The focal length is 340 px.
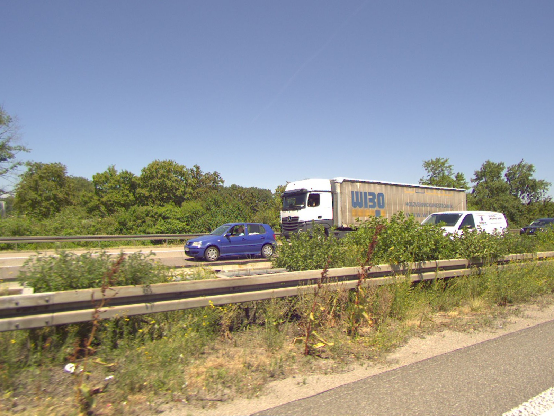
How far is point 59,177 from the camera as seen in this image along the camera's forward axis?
52.2m

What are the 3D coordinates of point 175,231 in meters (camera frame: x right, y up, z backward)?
(-7.40, -1.60, -24.36)

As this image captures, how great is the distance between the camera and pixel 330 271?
467 cm

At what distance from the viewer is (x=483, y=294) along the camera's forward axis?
5833 millimetres

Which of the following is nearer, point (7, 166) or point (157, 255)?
point (157, 255)

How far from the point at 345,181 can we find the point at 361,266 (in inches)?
683

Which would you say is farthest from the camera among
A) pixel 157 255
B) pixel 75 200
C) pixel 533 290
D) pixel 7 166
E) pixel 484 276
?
pixel 75 200

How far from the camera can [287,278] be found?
14.2 feet

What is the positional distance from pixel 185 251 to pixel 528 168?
6069 cm

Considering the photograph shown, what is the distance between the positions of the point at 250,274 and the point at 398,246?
234cm

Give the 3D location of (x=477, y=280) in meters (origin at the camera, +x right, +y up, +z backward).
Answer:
(3.55, -1.23, -6.18)

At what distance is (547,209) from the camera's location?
59.3 metres

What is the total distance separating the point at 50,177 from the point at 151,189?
14.5 meters

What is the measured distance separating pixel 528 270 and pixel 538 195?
6857 centimetres

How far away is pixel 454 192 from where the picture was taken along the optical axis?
27660 mm

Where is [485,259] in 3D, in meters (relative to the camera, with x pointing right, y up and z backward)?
(3.69, -0.88, -6.20)

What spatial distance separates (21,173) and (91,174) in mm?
10201

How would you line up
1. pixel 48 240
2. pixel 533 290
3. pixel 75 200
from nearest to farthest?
pixel 48 240, pixel 533 290, pixel 75 200

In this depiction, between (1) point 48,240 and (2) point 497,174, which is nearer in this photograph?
(1) point 48,240

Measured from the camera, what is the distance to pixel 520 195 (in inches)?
2255

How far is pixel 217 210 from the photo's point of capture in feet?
88.9

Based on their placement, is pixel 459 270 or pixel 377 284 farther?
pixel 459 270

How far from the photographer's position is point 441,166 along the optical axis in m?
45.7
